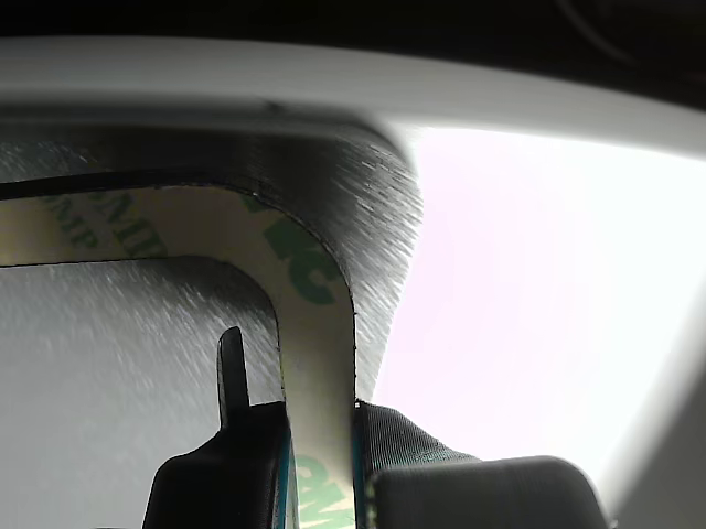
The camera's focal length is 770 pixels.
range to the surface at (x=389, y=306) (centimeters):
14.6
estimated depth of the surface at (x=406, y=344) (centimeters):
15.3
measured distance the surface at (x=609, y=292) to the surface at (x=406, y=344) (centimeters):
4.4
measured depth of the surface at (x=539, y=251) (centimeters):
14.4
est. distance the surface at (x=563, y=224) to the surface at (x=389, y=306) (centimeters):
3.7
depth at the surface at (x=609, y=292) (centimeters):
15.2
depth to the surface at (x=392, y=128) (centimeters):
12.6
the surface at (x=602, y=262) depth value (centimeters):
14.7
